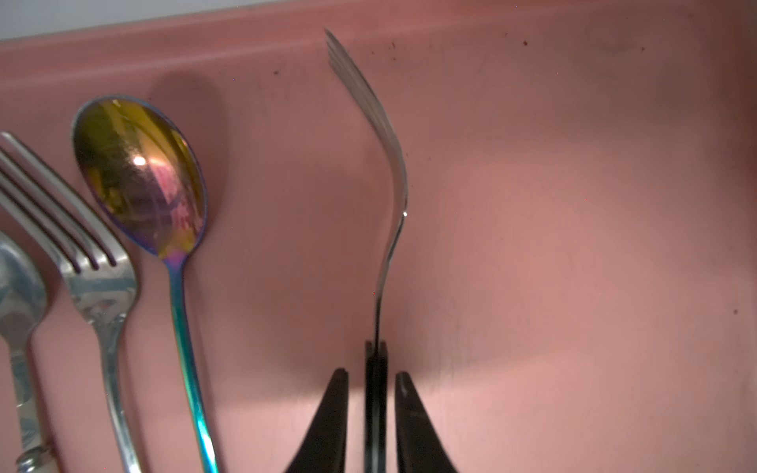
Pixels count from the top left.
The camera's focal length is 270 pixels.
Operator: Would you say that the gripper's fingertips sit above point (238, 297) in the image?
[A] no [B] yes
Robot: A
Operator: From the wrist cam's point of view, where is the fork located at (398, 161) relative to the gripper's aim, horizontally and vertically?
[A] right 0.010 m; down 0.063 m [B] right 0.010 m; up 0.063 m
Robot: B
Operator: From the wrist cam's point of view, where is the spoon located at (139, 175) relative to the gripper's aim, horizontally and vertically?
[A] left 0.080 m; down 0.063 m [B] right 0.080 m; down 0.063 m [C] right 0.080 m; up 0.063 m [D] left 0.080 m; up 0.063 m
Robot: D
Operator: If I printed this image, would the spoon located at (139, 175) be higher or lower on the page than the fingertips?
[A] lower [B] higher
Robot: B
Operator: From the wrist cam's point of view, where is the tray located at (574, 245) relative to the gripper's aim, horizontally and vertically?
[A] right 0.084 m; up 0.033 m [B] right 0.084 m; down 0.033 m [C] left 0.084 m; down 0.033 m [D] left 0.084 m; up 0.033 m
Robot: A
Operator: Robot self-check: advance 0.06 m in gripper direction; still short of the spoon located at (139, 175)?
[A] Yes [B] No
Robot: B
